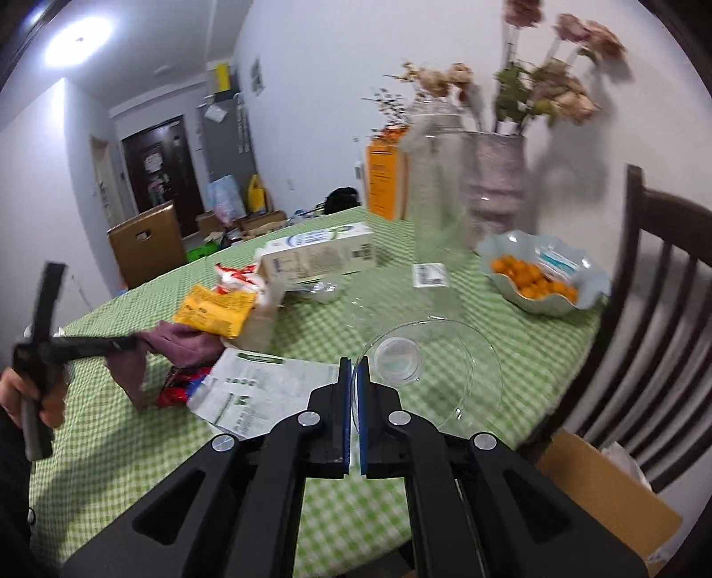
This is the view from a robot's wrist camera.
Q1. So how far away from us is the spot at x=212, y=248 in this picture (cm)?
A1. 244.4 centimetres or so.

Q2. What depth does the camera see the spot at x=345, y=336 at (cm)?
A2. Approximately 35.0 centimetres.

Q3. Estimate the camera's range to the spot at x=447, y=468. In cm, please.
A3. Estimated at 5.5 centimetres.

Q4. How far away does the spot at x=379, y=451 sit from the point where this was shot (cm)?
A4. About 6.9 centimetres.

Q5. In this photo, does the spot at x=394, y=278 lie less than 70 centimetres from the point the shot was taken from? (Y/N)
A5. Y

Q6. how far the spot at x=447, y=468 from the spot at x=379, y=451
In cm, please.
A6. Approximately 2.1 centimetres.

